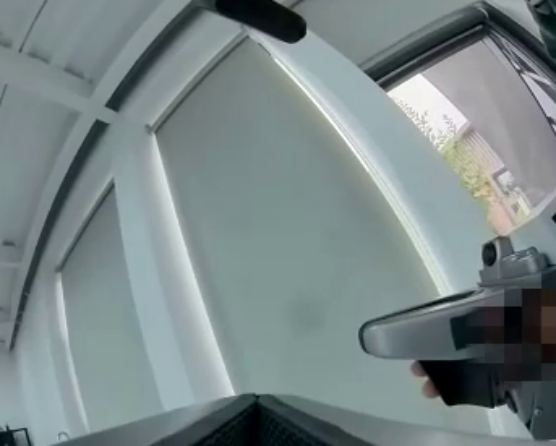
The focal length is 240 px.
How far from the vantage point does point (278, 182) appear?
861mm

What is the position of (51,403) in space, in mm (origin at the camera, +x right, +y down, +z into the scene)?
(-1987, 1471, 1228)

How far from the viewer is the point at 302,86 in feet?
2.987

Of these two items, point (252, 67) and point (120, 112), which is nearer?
point (252, 67)

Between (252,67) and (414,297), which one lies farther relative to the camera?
(252,67)

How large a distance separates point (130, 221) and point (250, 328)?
2.360ft

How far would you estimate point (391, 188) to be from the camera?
583mm

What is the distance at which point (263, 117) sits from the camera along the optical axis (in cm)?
96.9

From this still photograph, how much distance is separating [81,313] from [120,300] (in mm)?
638

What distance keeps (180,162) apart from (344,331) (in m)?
1.024

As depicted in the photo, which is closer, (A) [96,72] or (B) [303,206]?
(B) [303,206]

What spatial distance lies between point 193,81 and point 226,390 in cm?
147.4

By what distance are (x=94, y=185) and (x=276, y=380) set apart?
1.630 m

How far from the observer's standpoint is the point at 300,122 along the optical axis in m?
0.881

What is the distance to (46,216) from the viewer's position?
1.454 meters

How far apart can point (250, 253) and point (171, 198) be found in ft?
1.796

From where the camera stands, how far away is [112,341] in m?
1.156

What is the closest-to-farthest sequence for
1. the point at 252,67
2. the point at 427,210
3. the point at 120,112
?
the point at 427,210
the point at 252,67
the point at 120,112

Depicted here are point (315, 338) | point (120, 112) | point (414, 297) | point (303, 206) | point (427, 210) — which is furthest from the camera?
point (120, 112)

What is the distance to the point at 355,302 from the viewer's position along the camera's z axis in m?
0.641

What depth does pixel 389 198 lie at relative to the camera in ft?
2.190

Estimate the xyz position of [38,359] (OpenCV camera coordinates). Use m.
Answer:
(-2.377, 1.224, 1.507)

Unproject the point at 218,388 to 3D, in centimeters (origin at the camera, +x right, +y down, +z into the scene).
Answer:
(-20.3, 56.9, 70.5)
